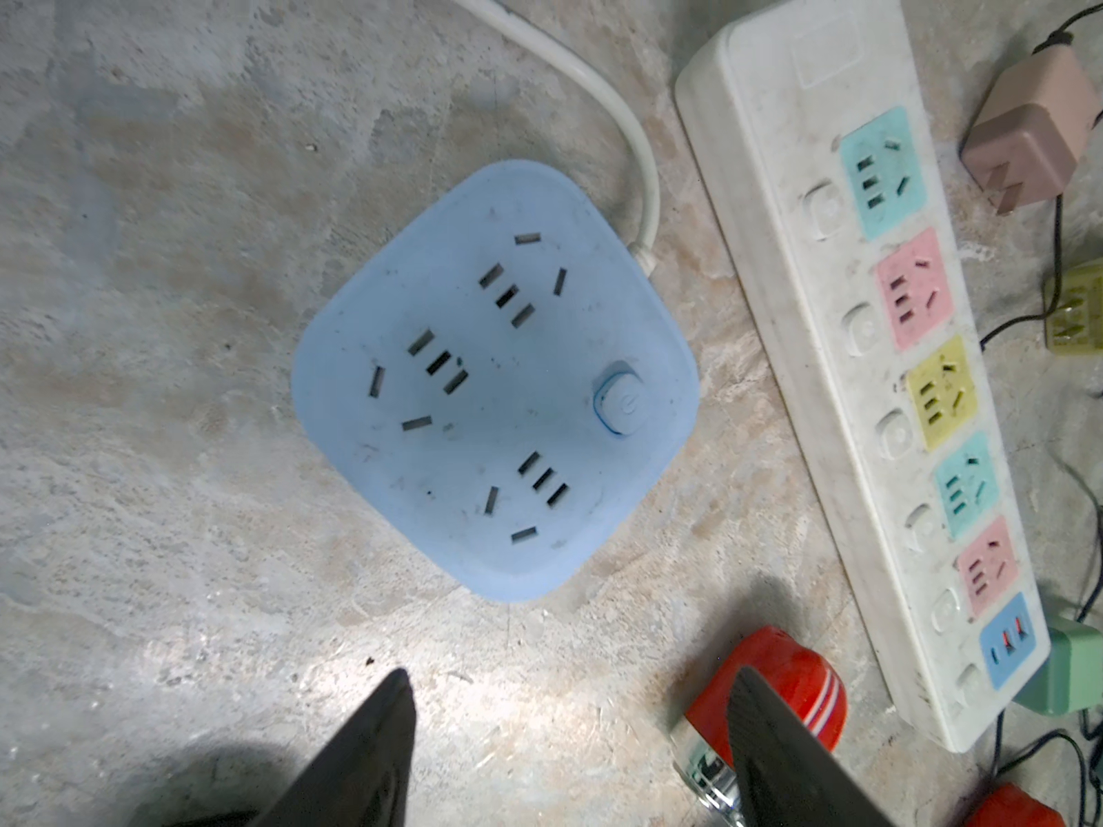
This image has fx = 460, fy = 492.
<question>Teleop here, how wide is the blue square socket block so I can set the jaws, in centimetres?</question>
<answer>9.7</answer>
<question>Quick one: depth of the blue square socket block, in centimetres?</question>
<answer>12.5</answer>
